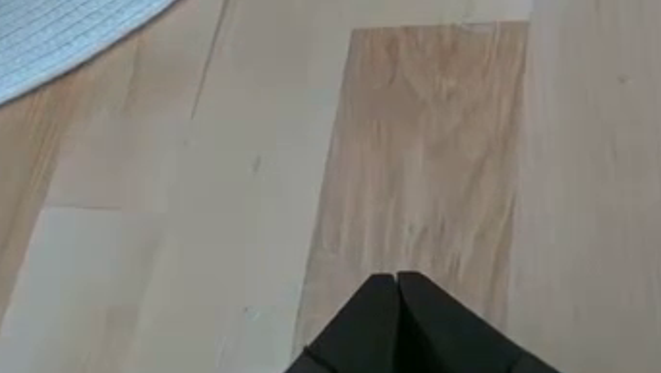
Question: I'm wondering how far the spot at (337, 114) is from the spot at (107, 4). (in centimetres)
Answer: 9.6cm

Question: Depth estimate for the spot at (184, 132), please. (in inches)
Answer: 7.2in

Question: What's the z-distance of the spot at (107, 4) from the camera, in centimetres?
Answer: 20.9cm

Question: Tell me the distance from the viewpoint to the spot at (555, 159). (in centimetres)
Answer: 14.3cm

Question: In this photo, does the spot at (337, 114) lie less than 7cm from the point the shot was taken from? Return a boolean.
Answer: false

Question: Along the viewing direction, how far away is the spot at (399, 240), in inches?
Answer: 5.8in

